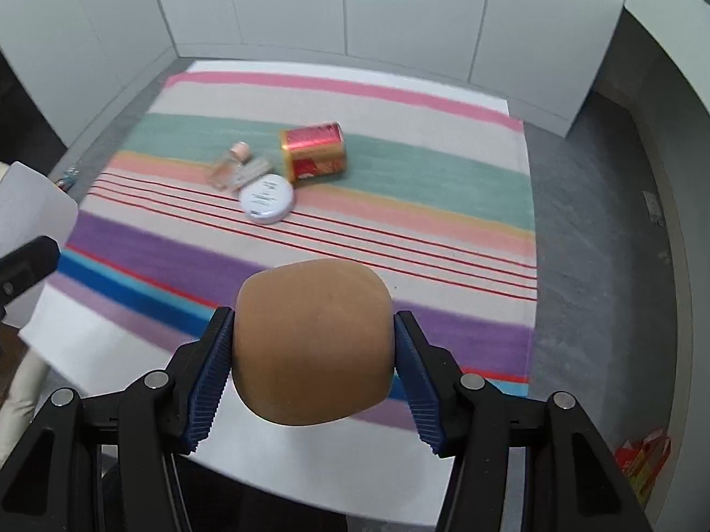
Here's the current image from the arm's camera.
If someone viewed this photo upside down, would the round white compact look higher than the tan makeup sponge to them? No.
If you crop this photo from the top edge downward, is the tan makeup sponge the last of the two to be cut away, compared with the round white compact? Yes.
If depth is the z coordinate along the optical axis, pointing away from the lens, is the depth of the tan makeup sponge lower than that of the round white compact? Yes.
